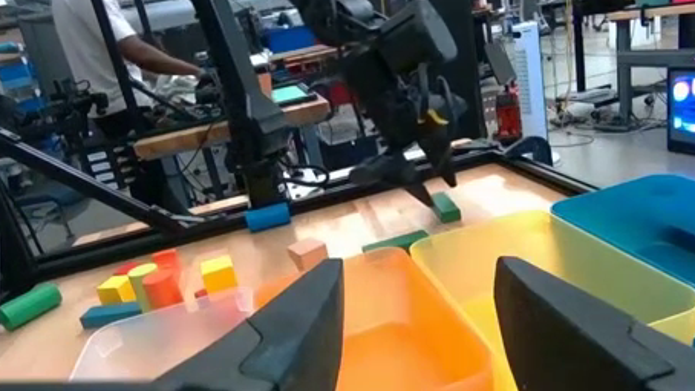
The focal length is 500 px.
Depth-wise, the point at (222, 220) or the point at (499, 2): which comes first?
the point at (222, 220)

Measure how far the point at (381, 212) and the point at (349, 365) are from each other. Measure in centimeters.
36.3 centimetres

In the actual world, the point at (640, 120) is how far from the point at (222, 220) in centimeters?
364.0 centimetres

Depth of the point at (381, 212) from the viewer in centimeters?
73.4 centimetres

